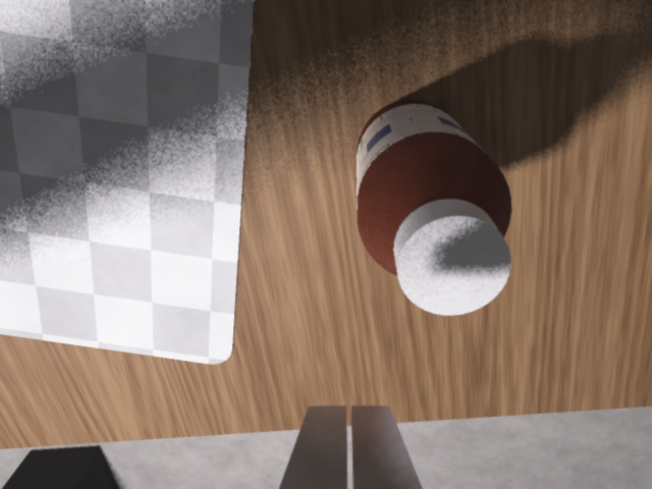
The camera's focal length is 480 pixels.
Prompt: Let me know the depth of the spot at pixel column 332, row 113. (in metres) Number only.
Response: 0.236

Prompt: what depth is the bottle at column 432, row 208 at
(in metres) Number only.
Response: 0.132

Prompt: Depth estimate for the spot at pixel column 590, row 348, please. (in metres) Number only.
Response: 0.285

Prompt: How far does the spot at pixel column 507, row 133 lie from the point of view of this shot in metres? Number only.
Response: 0.235

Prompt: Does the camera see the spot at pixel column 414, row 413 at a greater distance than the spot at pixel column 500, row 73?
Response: Yes.

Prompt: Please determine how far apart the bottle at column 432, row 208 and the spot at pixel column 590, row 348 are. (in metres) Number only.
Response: 0.211

